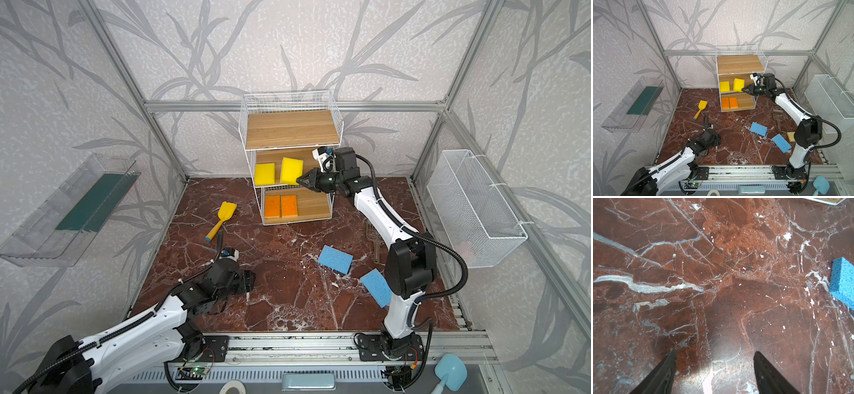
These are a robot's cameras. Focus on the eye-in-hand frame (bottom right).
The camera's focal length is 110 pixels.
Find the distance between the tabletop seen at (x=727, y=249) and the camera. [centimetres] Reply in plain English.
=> The tabletop seen at (x=727, y=249) has a depth from the camera of 16.8 cm.
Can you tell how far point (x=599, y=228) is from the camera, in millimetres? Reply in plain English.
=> Looking through the camera, point (x=599, y=228) is about 110 mm away.
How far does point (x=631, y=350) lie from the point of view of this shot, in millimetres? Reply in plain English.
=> The z-distance from the camera to point (x=631, y=350) is 108 mm.
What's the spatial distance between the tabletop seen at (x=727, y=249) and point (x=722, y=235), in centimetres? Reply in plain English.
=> Between the tabletop seen at (x=727, y=249) and point (x=722, y=235), the distance is 2.0 cm.
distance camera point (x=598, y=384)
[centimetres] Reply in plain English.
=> From where the picture was taken, point (x=598, y=384) is about 9.5 cm away.
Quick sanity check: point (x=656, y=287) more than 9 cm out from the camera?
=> Yes
